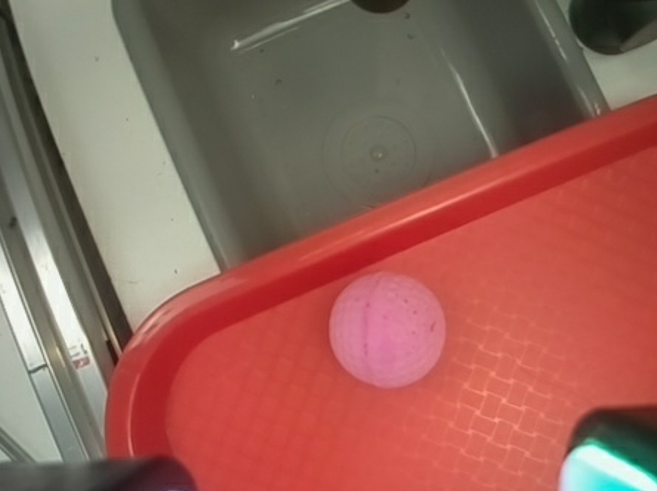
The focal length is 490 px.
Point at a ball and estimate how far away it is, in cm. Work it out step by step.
Position in the image: (387, 331)
Edges: (372, 384), (403, 275)
Size in the image = √((403 - 372)² + (384 - 275)²) = 113 px
True size ≈ 3.9 cm
Depth = focal length × true size / size in the image = 490 × 3.9 / 113 = 16.9 cm
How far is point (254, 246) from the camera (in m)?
0.203
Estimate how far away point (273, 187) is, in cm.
20.6
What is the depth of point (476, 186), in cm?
18.1
